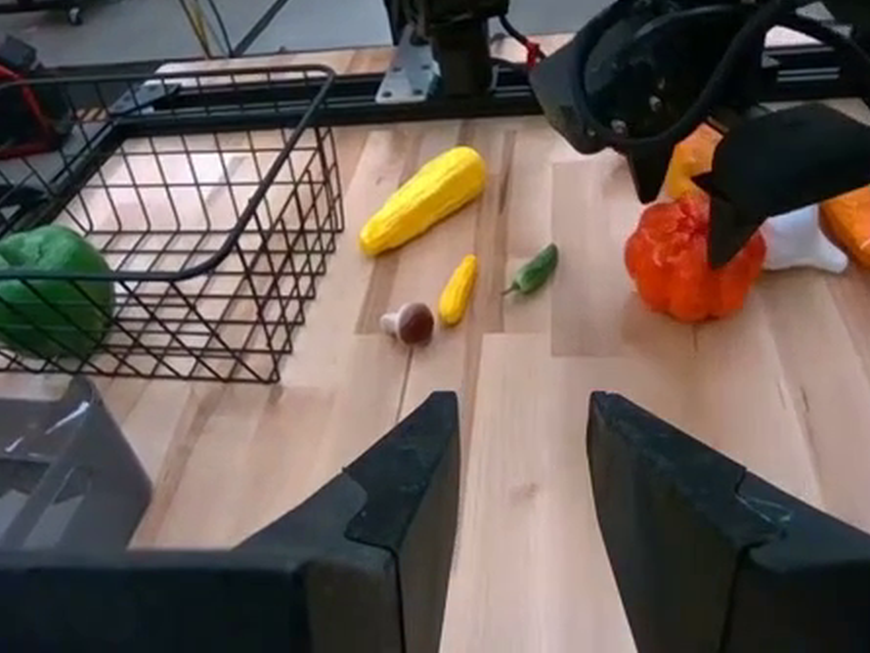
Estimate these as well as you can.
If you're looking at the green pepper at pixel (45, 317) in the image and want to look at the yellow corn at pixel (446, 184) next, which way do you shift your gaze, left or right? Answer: Right
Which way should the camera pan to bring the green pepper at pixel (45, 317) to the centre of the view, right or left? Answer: Left
